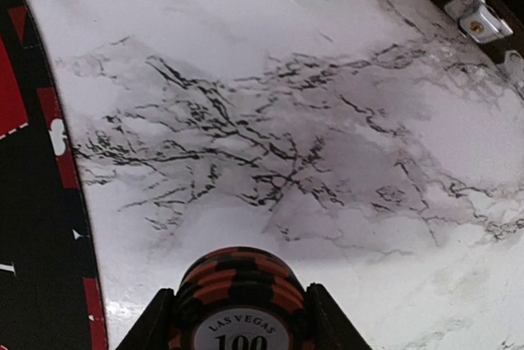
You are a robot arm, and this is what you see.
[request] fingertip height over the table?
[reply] I'd estimate 1.3 inches.
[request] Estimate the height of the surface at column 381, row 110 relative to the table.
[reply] It's 0.0 inches up.
